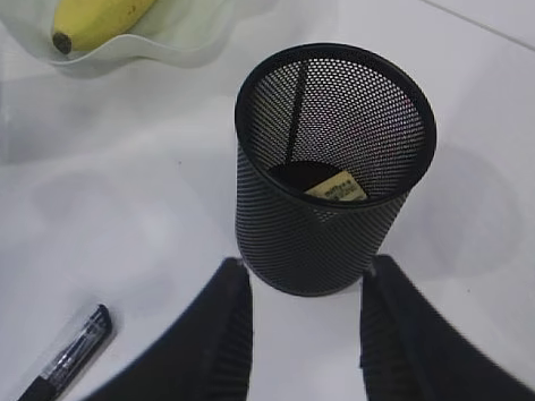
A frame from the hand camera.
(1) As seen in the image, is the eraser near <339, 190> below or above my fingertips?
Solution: above
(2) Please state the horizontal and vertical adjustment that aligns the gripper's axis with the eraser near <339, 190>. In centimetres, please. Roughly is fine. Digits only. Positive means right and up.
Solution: (+2, -7)
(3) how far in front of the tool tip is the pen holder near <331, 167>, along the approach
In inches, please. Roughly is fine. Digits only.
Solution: 8
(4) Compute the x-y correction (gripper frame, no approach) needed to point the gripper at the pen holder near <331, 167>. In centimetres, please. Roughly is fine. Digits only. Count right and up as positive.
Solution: (+2, -7)
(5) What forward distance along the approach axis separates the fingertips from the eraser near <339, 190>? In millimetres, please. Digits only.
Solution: 170
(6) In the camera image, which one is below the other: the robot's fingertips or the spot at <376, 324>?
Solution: the spot at <376, 324>
